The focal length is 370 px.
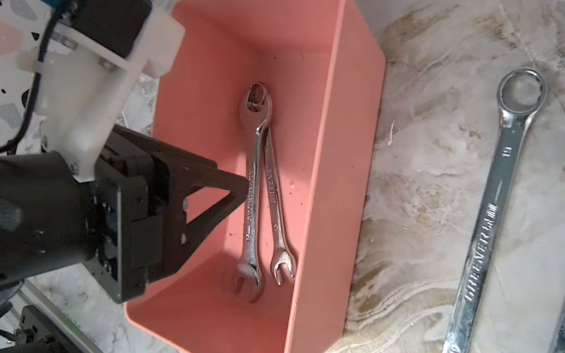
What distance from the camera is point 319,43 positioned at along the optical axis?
0.974 feet

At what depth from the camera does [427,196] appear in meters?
0.244

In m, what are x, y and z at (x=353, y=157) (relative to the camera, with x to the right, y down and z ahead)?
(0.049, -0.012, 0.243)

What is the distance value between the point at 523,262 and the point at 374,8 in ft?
0.681

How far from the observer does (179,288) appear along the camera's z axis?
1.108 feet

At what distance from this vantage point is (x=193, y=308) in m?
0.323

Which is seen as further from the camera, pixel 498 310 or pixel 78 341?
pixel 78 341

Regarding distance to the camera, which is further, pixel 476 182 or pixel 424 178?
pixel 424 178

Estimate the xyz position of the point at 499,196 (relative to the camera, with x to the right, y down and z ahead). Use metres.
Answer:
(0.138, 0.012, 0.210)

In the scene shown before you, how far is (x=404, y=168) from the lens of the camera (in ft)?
0.845

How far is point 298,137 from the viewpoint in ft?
1.040

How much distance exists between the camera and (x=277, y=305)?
31.4cm

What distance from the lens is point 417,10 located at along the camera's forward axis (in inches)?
10.43

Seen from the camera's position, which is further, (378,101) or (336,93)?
(378,101)

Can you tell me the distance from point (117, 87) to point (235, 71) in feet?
0.469

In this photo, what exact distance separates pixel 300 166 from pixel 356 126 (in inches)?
3.24

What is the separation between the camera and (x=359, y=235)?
0.274 metres

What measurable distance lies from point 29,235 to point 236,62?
20.0 centimetres

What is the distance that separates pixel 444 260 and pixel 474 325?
0.141 feet

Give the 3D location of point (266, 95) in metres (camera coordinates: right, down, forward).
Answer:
(-0.010, -0.066, 0.335)

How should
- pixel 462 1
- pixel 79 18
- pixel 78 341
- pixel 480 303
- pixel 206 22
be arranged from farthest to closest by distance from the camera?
1. pixel 78 341
2. pixel 206 22
3. pixel 462 1
4. pixel 480 303
5. pixel 79 18

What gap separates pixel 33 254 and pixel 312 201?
0.133 meters

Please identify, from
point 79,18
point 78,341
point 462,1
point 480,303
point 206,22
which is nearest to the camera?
point 79,18
